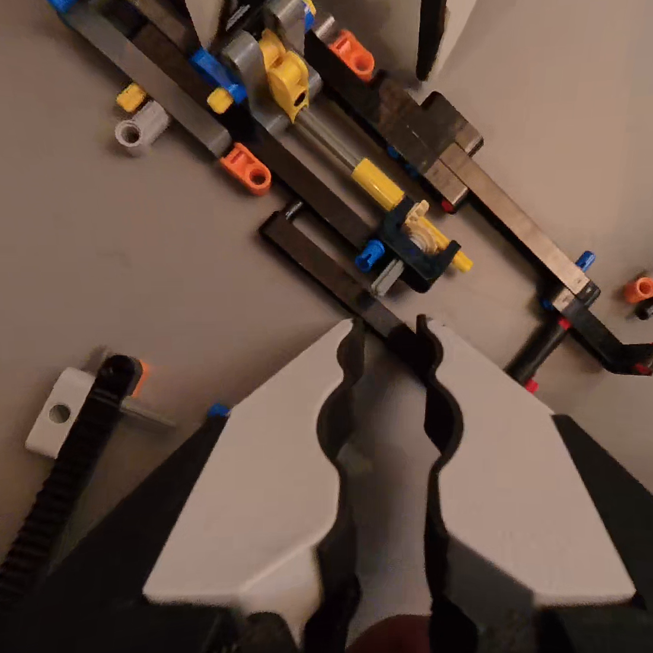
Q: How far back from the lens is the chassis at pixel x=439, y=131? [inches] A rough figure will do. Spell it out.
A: Six inches
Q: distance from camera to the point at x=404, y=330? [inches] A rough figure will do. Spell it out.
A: Six inches
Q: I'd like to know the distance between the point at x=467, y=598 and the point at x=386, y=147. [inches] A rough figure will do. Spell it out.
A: Five inches
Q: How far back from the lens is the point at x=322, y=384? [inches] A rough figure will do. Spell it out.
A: Four inches
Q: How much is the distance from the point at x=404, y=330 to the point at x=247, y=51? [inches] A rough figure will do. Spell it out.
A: Three inches
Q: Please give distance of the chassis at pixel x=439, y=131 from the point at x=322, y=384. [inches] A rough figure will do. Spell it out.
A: Four inches
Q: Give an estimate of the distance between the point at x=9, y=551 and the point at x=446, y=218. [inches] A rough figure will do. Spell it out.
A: Six inches
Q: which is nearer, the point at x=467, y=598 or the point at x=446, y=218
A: The point at x=467, y=598
